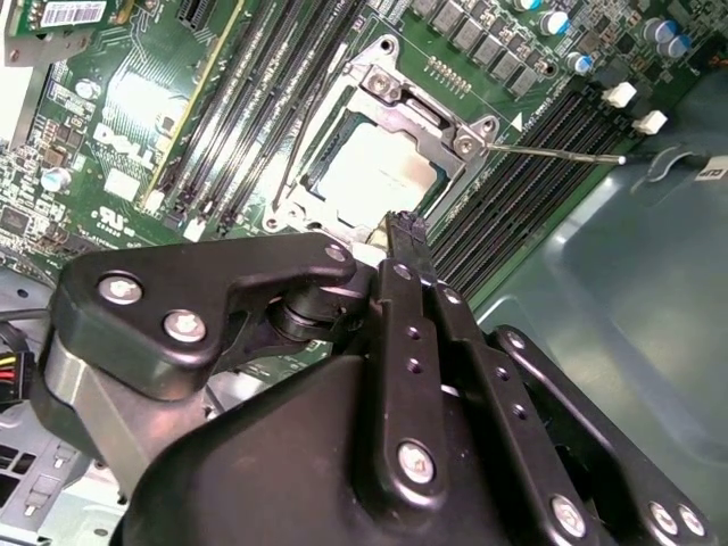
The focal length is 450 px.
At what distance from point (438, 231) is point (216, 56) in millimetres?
125

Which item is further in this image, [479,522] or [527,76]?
[527,76]

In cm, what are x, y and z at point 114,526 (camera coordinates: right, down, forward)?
(-11.3, 11.6, 20.2)

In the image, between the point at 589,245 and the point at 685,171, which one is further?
the point at 589,245

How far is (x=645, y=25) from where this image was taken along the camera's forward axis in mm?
180

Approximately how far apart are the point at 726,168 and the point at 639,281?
5.0cm

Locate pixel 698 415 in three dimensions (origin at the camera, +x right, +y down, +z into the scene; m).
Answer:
(0.100, 0.043, 0.133)

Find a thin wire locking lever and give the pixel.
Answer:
[557,152]

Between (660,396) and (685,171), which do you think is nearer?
(660,396)

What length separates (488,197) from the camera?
0.699 feet

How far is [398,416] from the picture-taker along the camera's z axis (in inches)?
2.81

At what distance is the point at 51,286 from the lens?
232 mm

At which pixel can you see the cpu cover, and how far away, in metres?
[414,108], 0.188 metres

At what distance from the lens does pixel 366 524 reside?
61mm

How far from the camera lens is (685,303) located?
0.155 metres

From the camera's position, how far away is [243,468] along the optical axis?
0.197ft

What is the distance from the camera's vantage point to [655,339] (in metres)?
0.158

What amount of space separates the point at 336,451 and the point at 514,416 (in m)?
0.034

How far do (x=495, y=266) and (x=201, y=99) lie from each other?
6.27 inches
